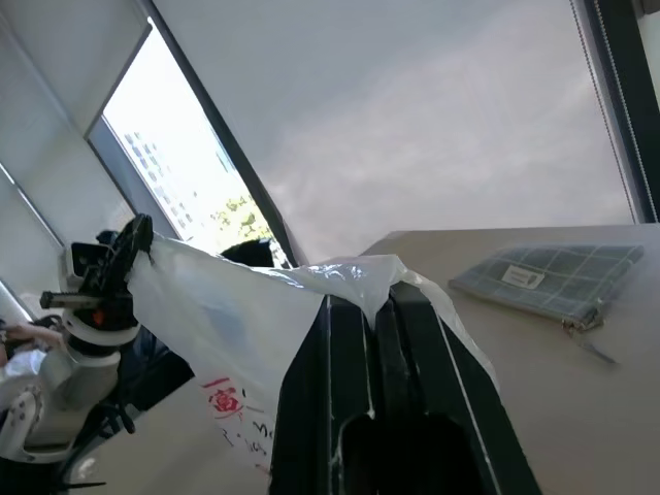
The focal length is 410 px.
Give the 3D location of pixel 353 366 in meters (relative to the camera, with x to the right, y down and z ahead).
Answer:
(0.005, 0.019, 0.066)

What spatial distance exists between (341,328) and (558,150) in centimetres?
82.7

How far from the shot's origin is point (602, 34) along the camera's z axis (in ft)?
2.042

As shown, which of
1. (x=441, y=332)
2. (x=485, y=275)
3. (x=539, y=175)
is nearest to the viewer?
(x=441, y=332)

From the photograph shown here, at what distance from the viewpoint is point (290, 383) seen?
6.8 centimetres

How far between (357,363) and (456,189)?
0.954 metres

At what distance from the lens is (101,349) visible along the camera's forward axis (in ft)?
1.153

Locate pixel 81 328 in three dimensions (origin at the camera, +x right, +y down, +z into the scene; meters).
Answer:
(-0.205, 0.069, 0.340)

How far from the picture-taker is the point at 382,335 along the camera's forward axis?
7.4 cm

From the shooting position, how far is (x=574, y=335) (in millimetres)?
376

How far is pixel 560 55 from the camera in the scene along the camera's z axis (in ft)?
2.233

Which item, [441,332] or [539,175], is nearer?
[441,332]

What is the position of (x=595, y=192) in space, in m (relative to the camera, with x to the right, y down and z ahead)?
(0.497, -0.100, 0.737)

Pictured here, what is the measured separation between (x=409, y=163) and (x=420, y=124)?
0.369ft

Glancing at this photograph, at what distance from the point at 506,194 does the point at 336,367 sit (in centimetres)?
90.1

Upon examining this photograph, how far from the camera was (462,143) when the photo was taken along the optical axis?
2.915 ft

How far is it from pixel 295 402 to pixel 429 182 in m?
0.997

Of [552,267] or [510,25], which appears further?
[510,25]

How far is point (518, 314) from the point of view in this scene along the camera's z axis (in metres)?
0.441

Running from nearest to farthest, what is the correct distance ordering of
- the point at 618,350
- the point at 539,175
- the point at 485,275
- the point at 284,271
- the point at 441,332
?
the point at 441,332, the point at 284,271, the point at 618,350, the point at 485,275, the point at 539,175

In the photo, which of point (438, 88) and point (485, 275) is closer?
point (485, 275)

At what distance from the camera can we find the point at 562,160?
0.752 m

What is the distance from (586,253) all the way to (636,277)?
6.0cm
